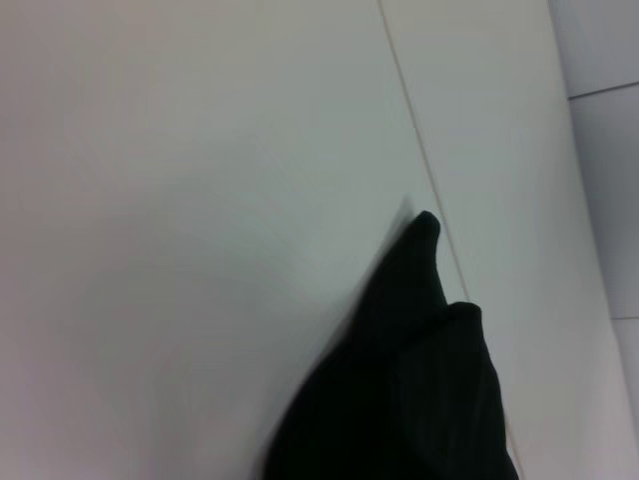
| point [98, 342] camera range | 13 cm |
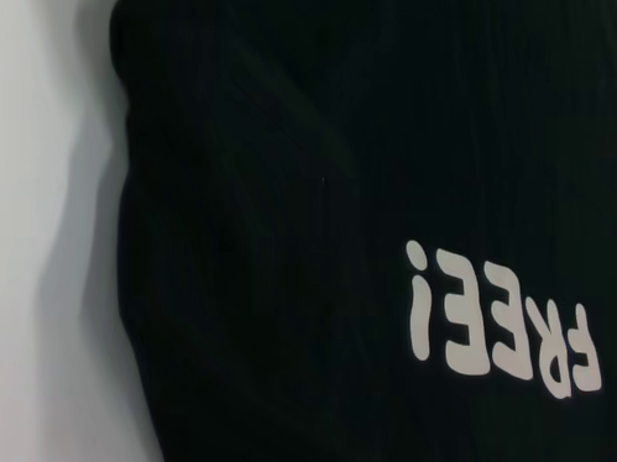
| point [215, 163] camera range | 22 cm |
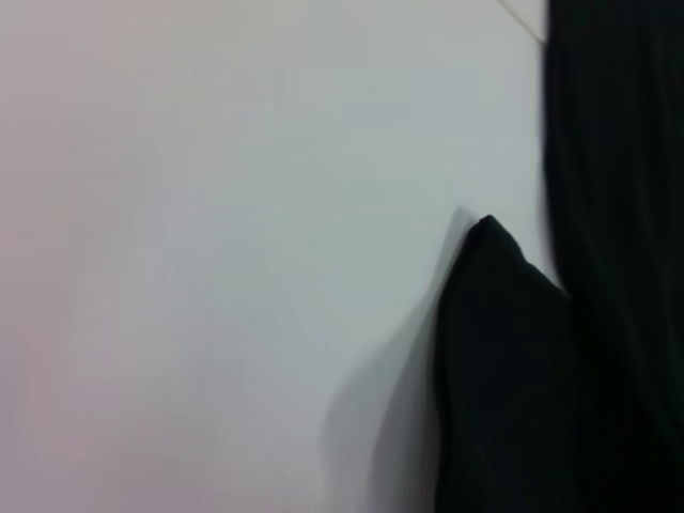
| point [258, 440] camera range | 18 cm |
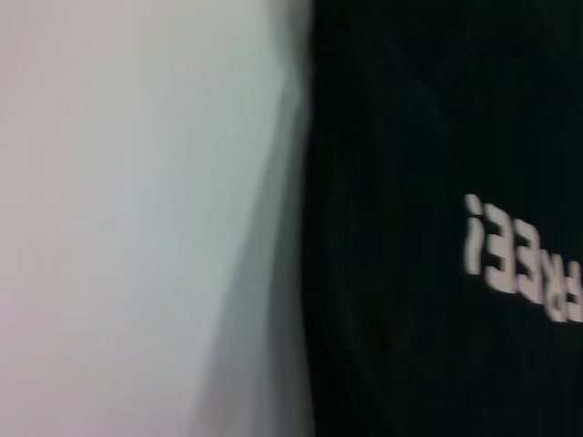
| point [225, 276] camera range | 20 cm |
